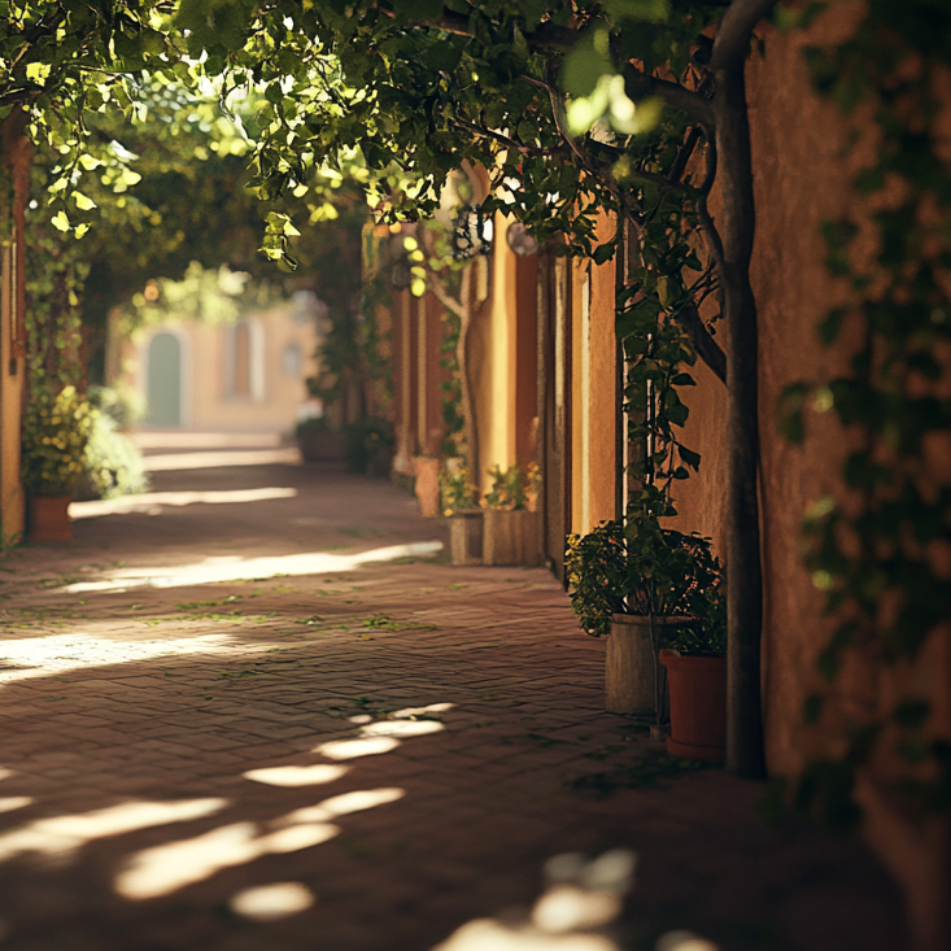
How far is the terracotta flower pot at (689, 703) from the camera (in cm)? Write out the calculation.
Edge pixels: (692, 654), (692, 757)
Real size: about 35.7 cm
Size in pixels = 757 - 654 = 103 px
Focal length: about 1420 px
Distance from the camera = focal length * real size / size in pixels = 1420 * 35.7 / 103 = 492.2 cm
